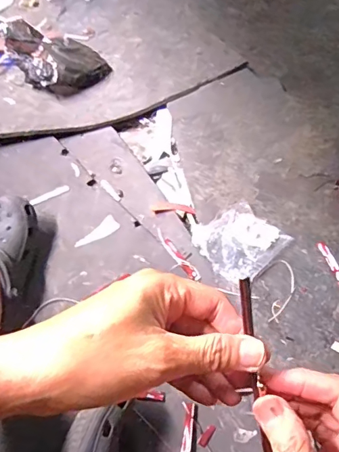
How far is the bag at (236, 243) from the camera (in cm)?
74.7
